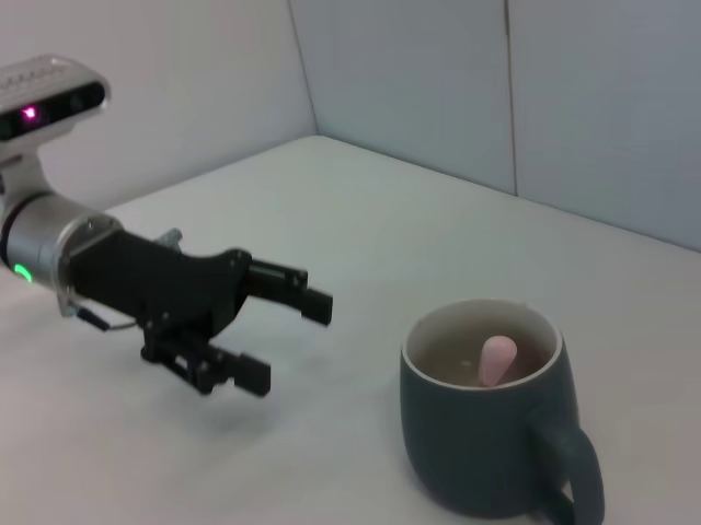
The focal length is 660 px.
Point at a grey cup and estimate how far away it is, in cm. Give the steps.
Pixel: (495, 453)
Edge pixels: (404, 438), (576, 404)
Apparent size = √((576 − 404)² + (438 − 404)²) = 175 px
Physical size ≈ 9.0 cm
Depth = focal length × physical size / apparent size = 660 × 9.0 / 175 = 33.9 cm
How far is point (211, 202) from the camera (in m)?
0.799
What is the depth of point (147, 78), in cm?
81.2
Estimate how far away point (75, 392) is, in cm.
50.5
